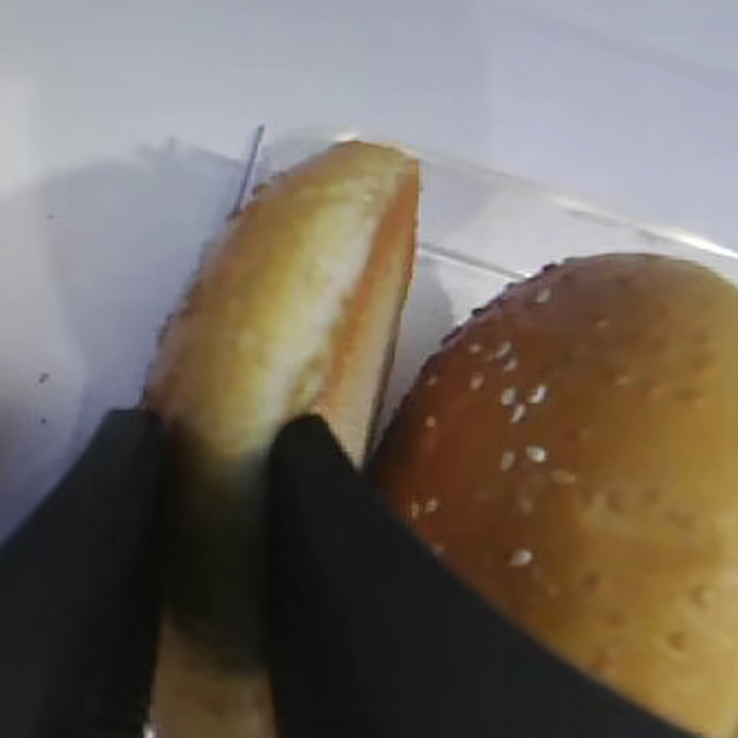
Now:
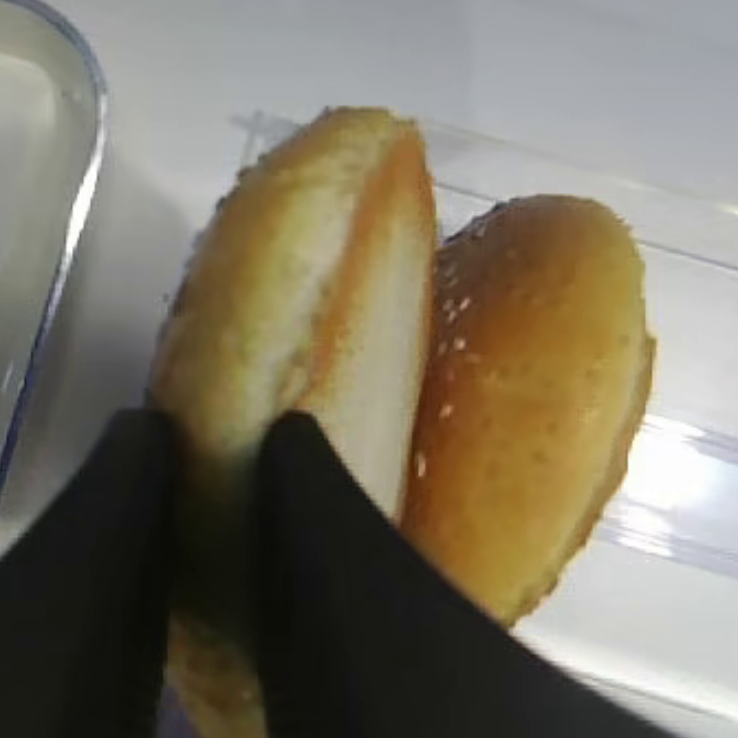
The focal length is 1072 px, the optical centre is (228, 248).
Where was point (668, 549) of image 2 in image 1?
hidden
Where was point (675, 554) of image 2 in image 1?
hidden
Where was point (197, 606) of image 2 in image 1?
on the gripper
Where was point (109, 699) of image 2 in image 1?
on the gripper
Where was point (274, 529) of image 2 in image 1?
on the gripper
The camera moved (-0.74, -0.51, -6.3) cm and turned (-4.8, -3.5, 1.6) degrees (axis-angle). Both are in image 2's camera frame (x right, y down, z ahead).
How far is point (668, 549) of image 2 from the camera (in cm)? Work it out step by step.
Match in image 1: hidden, so can't triangulate
Depth by eye ≈ 27.7 cm
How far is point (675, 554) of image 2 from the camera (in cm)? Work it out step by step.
Match in image 1: hidden, so can't triangulate
Depth by eye ≈ 27.7 cm
